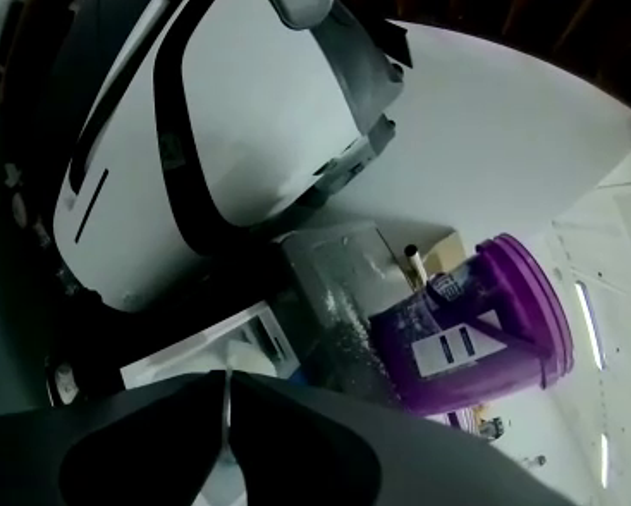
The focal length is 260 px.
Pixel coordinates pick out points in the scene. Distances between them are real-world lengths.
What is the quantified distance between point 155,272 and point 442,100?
1.566 m

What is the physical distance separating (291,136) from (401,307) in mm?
278

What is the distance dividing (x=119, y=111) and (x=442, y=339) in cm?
54.8

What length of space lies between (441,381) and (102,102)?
0.632m

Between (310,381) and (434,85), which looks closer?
(310,381)

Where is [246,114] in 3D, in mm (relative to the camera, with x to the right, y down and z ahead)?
(-89, -200, 335)

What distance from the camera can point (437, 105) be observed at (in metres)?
1.306

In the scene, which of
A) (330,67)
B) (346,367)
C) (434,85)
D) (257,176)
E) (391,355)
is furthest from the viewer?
(434,85)

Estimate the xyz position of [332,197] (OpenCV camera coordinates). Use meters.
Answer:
(0.111, -0.337, 1.602)

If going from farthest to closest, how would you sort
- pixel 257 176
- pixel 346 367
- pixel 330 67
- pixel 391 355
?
pixel 257 176 → pixel 330 67 → pixel 391 355 → pixel 346 367

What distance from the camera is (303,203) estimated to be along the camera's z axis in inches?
44.81

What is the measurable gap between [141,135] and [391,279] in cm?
49.8

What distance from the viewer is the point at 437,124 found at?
1.333m

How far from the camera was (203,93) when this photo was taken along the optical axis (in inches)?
12.31

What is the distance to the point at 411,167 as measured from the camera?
1.434 m

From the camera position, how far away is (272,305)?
0.211 metres

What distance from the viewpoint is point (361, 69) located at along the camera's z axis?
0.338 metres

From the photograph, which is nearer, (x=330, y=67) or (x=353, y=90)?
(x=330, y=67)

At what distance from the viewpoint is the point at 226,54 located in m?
0.289

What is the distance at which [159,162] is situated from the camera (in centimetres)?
34.6

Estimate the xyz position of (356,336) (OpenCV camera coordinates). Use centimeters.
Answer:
(3.7, 7.1, 22.6)

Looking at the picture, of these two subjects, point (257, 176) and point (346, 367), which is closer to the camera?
point (346, 367)

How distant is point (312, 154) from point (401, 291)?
30.4cm
